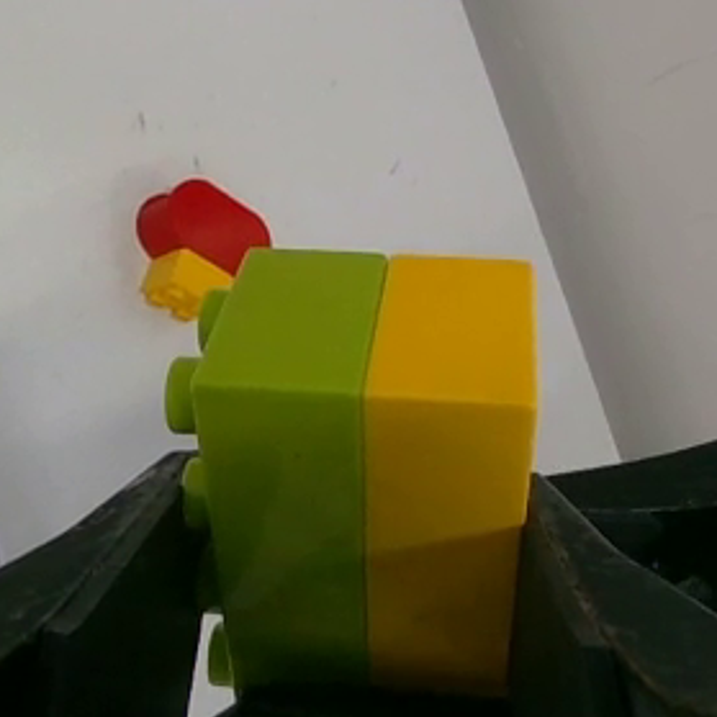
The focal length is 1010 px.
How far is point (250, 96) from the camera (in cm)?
56.8
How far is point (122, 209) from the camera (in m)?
0.504
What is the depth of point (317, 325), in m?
0.121
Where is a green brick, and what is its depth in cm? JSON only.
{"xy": [271, 402], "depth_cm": 11.2}
